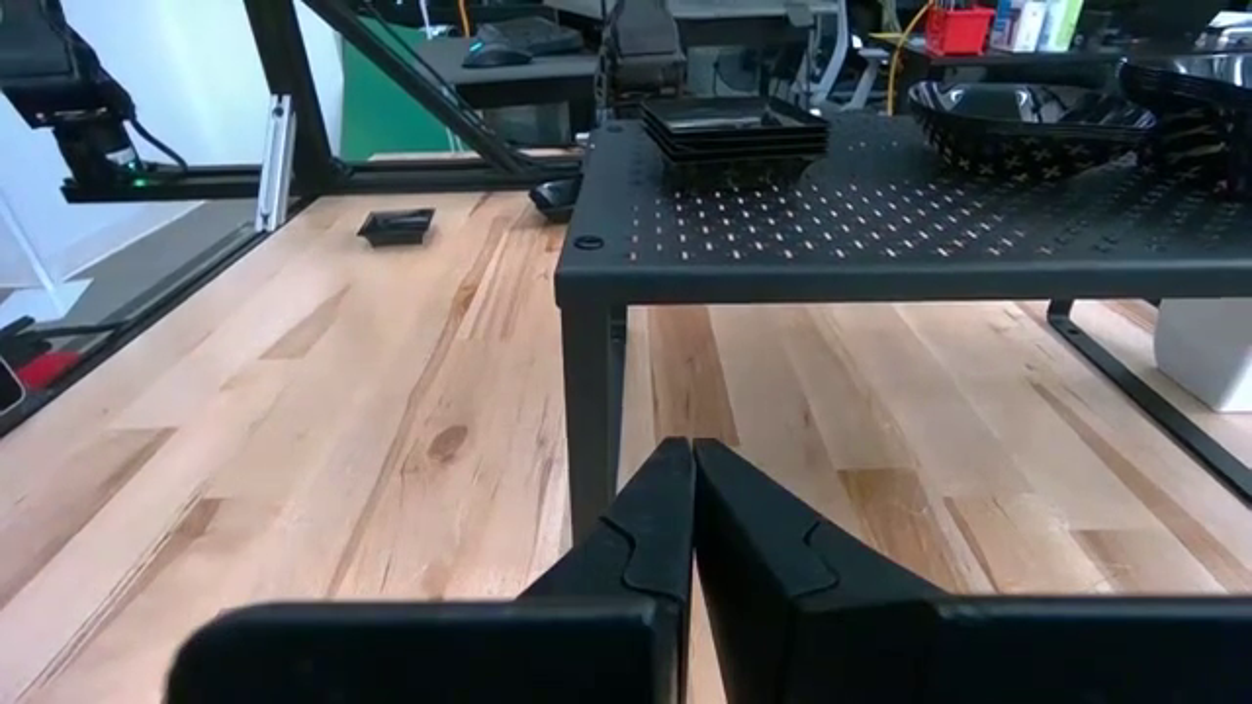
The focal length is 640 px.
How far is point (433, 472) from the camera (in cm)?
31.2
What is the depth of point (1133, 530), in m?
0.27
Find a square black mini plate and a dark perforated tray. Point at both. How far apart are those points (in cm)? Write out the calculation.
Square black mini plate: at (394, 227), depth ~ 56.4 cm
Dark perforated tray: at (881, 231), depth ~ 20.8 cm
Difference across the image ~ 30.4 cm
Depth difference = 56.4 - 20.8 = 35.6 cm
Total distance = sqrt(difference across the image**2 + depth difference**2) = sqrt(30.4**2 + 35.6**2) = 46.8 cm
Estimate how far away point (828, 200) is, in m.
0.23
